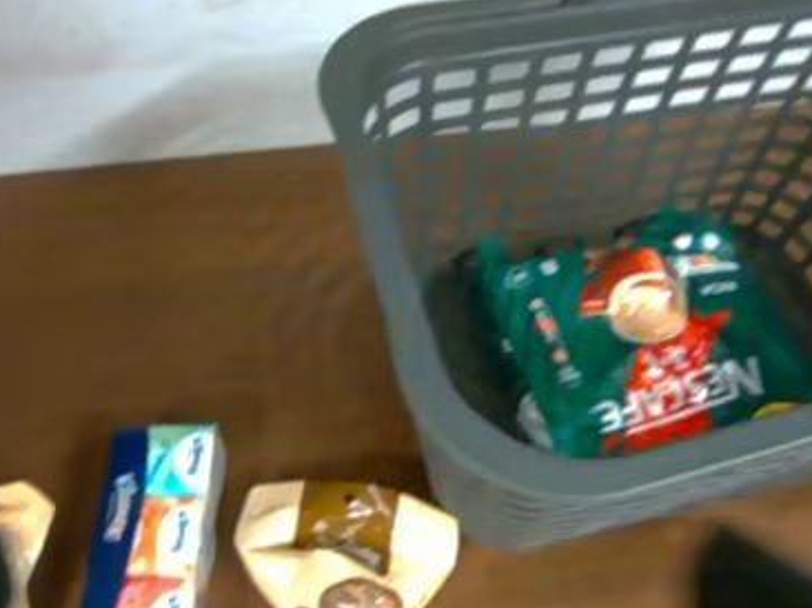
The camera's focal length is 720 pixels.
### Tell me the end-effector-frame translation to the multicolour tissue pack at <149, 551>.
Left by 146 mm, down by 273 mm, forward by 276 mm.

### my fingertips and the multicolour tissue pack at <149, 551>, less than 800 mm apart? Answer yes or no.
Yes.

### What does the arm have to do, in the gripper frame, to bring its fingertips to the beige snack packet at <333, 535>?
Left by 29 mm, down by 277 mm, forward by 294 mm.

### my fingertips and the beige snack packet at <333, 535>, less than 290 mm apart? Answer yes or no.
No.

